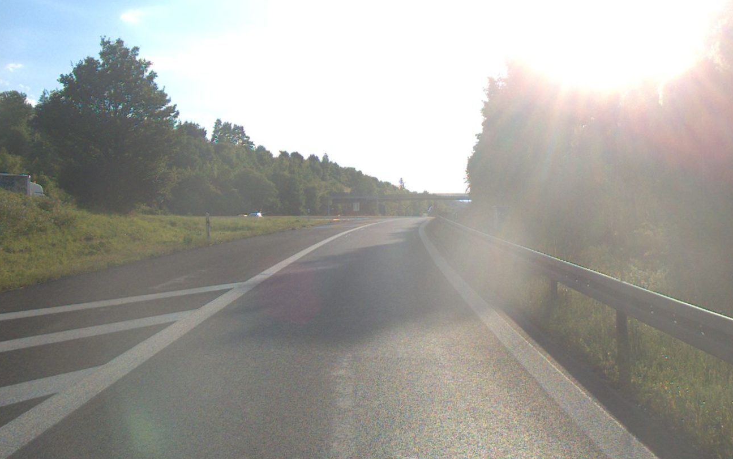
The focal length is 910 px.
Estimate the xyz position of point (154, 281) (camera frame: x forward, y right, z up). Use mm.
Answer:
(16668, -3837, -890)

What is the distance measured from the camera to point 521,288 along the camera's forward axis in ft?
48.9

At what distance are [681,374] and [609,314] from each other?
10.4ft

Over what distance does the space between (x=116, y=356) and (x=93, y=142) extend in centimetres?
3490

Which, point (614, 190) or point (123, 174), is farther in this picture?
point (123, 174)

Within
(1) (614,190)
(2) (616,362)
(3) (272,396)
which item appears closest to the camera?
(3) (272,396)

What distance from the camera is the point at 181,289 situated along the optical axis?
49.8 feet

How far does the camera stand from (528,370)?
8248 millimetres

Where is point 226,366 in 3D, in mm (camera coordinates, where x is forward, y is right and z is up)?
(8203, -1245, -1162)

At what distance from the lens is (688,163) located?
2612 cm

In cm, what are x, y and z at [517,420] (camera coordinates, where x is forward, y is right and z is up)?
(645, 106, -127)

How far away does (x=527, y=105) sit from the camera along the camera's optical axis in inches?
2244

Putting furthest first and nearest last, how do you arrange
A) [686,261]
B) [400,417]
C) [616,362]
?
[686,261] → [616,362] → [400,417]

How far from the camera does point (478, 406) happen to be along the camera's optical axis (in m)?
6.88

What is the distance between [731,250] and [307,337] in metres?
7.91

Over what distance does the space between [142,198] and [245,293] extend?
92.9ft

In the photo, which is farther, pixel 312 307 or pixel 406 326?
pixel 312 307

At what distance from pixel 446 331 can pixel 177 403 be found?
14.8ft

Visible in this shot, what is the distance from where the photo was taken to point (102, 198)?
41.8 metres

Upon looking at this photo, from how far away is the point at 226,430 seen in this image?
6002 millimetres

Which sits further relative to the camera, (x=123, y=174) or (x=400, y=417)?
(x=123, y=174)

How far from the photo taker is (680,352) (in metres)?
9.01

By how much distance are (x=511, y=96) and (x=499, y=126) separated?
196 cm
